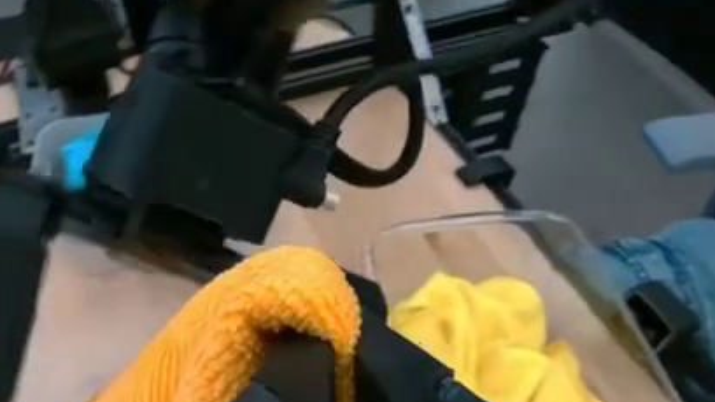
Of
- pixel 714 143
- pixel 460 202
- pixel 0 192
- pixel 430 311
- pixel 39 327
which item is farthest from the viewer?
pixel 714 143

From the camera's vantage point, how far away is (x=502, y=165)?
62.2cm

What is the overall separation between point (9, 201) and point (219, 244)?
0.076 meters

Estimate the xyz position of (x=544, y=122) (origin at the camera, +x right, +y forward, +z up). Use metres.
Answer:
(0.617, 2.027, 0.260)

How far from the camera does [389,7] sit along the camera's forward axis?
0.683m

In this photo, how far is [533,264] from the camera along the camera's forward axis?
1.768ft

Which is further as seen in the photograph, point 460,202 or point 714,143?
point 714,143

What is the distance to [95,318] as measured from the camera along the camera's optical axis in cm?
46.7

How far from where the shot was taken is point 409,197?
593 millimetres

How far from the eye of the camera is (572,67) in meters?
2.275

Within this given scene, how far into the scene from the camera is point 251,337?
0.093 metres

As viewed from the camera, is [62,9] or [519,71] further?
[519,71]

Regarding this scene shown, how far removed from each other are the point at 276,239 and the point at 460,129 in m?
0.411

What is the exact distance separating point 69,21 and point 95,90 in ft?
0.283

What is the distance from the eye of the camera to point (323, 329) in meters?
0.088

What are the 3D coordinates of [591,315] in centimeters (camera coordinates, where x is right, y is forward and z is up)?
(19.6, 50.2, -9.7)

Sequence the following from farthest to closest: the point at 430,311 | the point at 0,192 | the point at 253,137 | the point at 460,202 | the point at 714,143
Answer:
the point at 714,143 > the point at 460,202 > the point at 430,311 > the point at 253,137 > the point at 0,192

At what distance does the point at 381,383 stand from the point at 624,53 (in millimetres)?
2558

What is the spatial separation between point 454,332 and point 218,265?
0.722 ft

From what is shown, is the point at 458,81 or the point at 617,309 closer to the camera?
the point at 617,309

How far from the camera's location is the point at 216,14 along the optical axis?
19.5 cm

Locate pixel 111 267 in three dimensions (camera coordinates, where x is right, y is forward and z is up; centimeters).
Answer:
(-23.0, 50.5, -6.2)

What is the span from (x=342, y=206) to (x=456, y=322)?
0.214 metres
